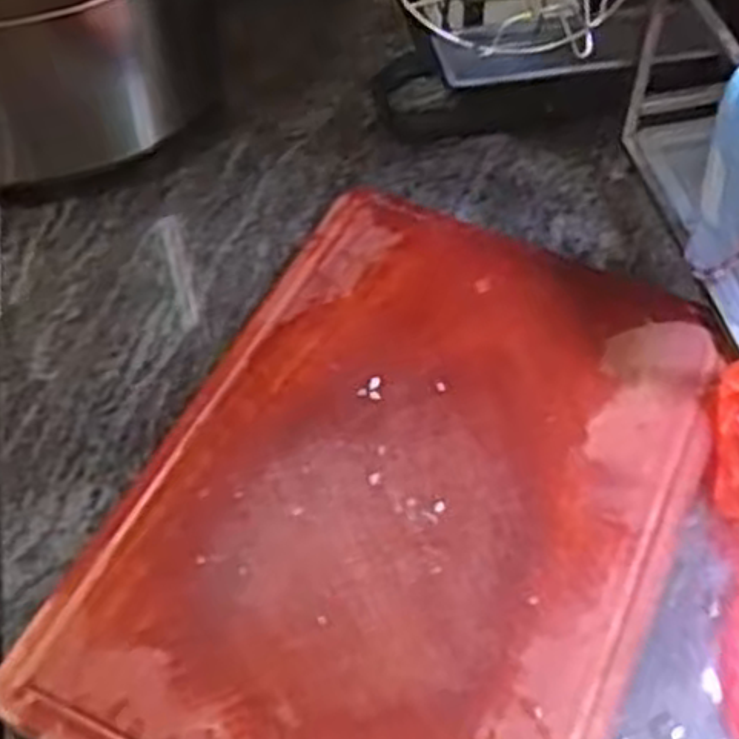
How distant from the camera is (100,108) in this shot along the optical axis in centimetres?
85.8

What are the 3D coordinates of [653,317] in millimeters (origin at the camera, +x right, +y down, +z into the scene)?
(179, -34, 686)

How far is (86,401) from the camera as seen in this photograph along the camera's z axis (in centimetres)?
67.4

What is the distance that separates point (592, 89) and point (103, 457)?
0.454 metres

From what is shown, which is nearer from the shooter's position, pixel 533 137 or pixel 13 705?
pixel 13 705

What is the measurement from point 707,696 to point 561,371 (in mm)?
194

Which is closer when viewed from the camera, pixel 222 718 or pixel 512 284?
pixel 222 718

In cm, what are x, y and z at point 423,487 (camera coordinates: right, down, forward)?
(3.0, 6.4, 60.9)

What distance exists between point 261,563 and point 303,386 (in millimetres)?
112

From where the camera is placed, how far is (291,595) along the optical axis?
57.5 centimetres

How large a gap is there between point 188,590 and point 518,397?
21.6 centimetres

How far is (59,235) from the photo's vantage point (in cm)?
75.3

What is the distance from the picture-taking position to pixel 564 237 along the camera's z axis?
0.758 m

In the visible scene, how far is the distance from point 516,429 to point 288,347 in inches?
5.73

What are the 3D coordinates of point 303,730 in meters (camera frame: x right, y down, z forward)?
(-0.031, 0.168, 0.536)

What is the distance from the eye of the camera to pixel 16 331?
708mm

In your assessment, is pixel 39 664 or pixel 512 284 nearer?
pixel 39 664

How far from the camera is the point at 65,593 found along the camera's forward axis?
57.5 cm

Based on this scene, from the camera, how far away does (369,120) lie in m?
0.826

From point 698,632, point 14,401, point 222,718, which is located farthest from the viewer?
point 14,401

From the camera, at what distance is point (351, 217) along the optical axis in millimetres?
722

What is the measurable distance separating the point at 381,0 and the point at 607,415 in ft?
1.441

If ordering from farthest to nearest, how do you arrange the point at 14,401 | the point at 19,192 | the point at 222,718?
the point at 19,192 > the point at 14,401 > the point at 222,718
